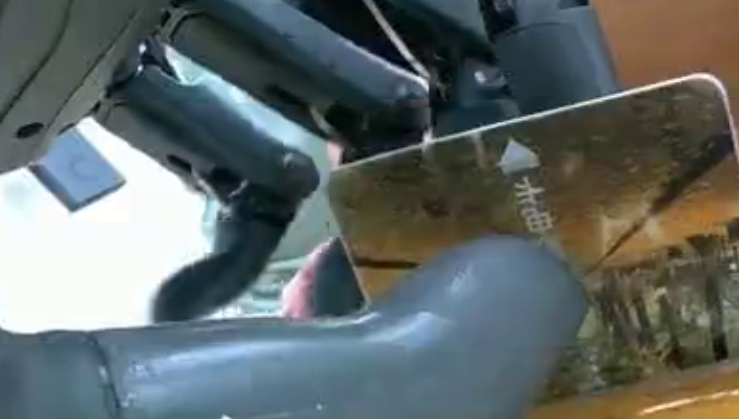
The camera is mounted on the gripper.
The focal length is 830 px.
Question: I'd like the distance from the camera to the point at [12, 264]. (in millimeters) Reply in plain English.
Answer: The distance from the camera to the point at [12, 264] is 608 mm.

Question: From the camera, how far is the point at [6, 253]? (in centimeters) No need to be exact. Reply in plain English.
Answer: The range from the camera to the point at [6, 253] is 61 cm.

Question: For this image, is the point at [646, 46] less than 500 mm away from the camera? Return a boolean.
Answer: true

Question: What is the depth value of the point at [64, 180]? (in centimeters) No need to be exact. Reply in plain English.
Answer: Along the camera's viewing axis, the point at [64, 180] is 59 cm out.

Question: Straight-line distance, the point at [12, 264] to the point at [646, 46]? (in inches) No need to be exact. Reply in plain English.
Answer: Going straight from the point at [12, 264] to the point at [646, 46] covers 19 in.

